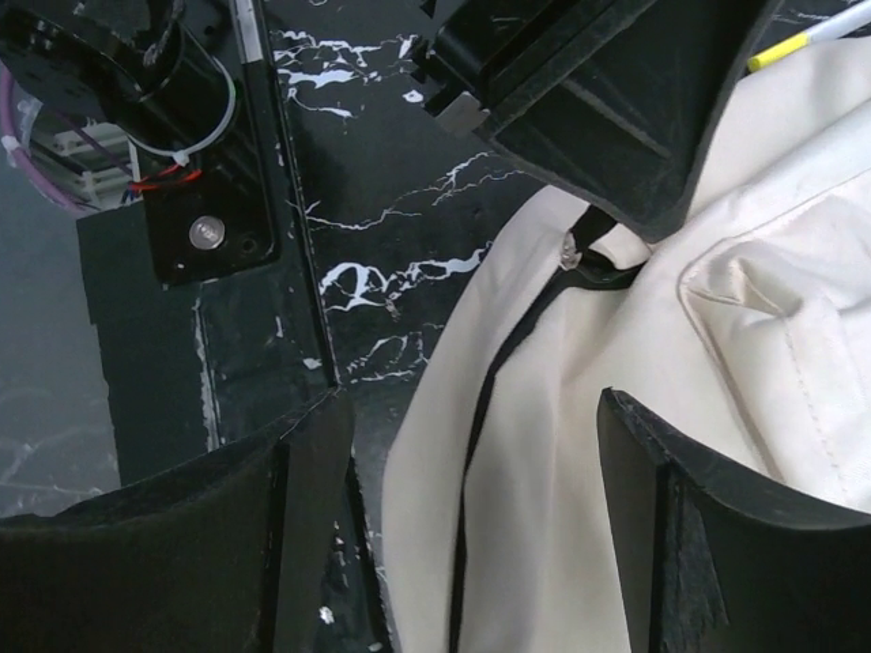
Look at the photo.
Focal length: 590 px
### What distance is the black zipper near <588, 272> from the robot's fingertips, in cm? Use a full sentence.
The gap between the jaw tips and the black zipper near <588, 272> is about 11.8 centimeters.

